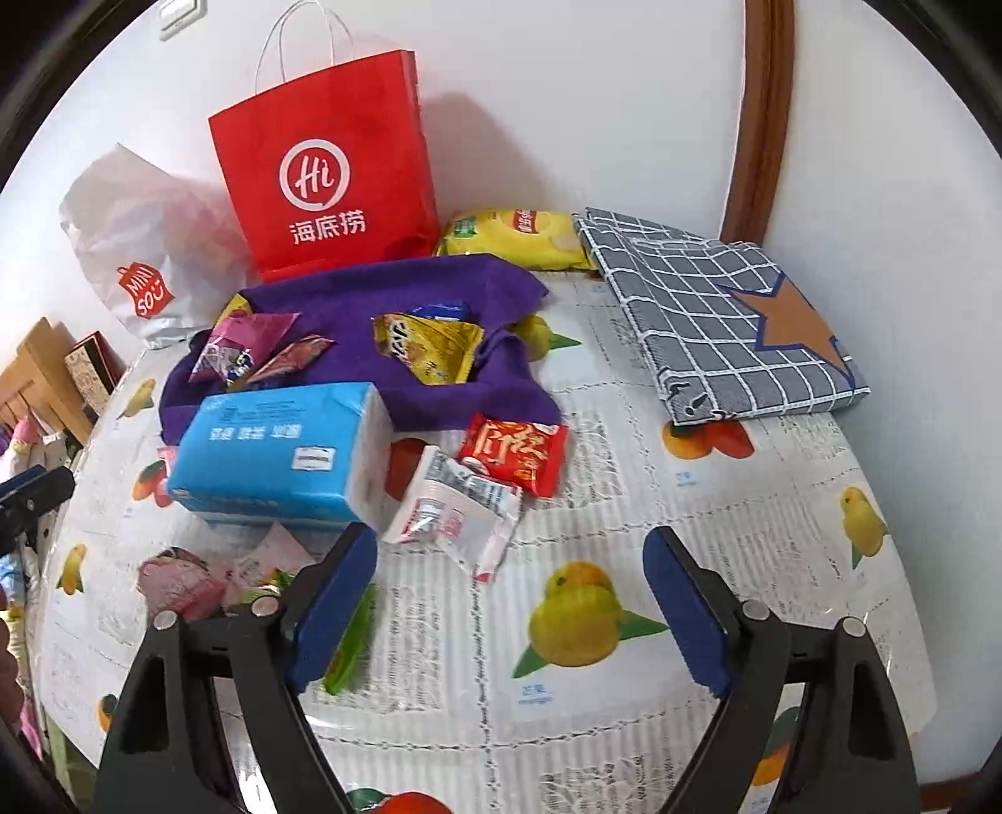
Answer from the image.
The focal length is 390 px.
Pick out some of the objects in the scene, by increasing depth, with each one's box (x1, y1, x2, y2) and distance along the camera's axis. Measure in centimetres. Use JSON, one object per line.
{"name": "green snack packet", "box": [240, 569, 294, 605], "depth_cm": 15.8}
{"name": "green snack packet", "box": [323, 584, 376, 696], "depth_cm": 17.5}
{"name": "blue box", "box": [167, 383, 393, 533], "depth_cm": 19.6}
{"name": "pink snack packet", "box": [209, 523, 316, 608], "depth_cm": 19.7}
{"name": "white plastic snack packet", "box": [383, 445, 523, 582], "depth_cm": 21.6}
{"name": "red snack packet", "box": [457, 414, 569, 498], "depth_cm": 24.0}
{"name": "yellow snack packet", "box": [373, 312, 484, 385], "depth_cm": 28.0}
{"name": "pink snack packet", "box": [189, 313, 299, 384], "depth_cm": 28.5}
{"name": "red paper bag", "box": [210, 51, 439, 281], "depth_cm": 29.4}
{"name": "gray checkered cloth", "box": [575, 209, 869, 425], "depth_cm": 30.2}
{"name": "yellow snack packet", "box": [215, 293, 254, 326], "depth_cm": 30.9}
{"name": "pink snack packet", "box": [246, 334, 335, 385], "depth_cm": 31.4}
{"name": "purple cloth", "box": [159, 255, 560, 445], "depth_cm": 38.8}
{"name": "yellow chip bag", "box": [436, 210, 596, 270], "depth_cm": 40.6}

